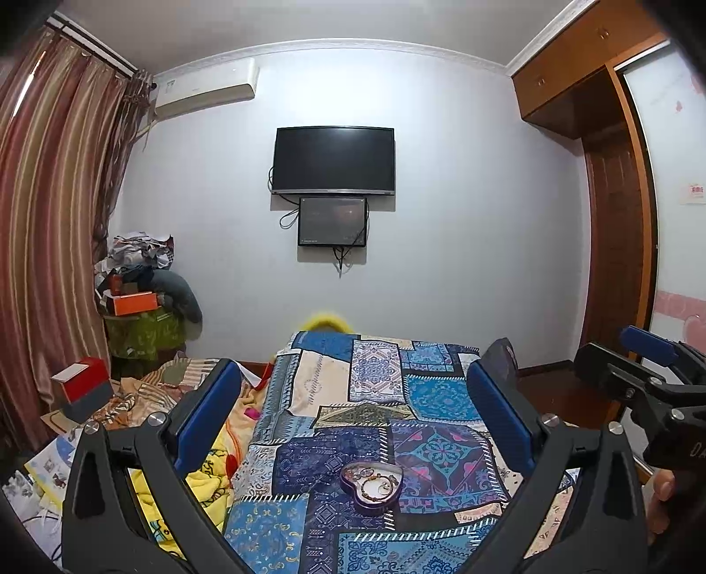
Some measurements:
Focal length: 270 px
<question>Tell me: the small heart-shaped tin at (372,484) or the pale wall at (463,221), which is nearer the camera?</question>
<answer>the small heart-shaped tin</answer>
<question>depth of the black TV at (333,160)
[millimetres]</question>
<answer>1476 mm</answer>
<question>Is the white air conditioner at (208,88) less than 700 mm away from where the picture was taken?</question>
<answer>nope</answer>
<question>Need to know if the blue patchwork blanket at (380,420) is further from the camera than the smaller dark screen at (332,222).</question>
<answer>nope</answer>
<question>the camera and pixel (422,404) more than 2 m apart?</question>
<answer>nope</answer>
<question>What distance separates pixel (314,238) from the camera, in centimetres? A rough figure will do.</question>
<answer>153 cm</answer>
